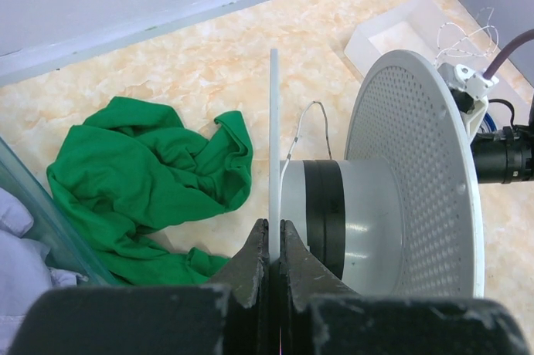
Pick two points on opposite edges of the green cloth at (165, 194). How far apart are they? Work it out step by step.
Real size: about 20.6 cm
Endpoints: (49, 181), (241, 204)
Size in the image = sqrt((241 - 49)^2 + (204 - 181)^2) = 193 px
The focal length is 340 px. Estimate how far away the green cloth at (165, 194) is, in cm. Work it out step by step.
Distance = focal length * real size / size in the image = 340 * 20.6 / 193 = 36.3 cm
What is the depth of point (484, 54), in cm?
62.8
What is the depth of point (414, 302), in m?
0.033
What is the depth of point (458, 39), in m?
0.625
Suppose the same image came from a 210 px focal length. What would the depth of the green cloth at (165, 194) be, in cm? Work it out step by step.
Distance = focal length * real size / size in the image = 210 * 20.6 / 193 = 22.4 cm
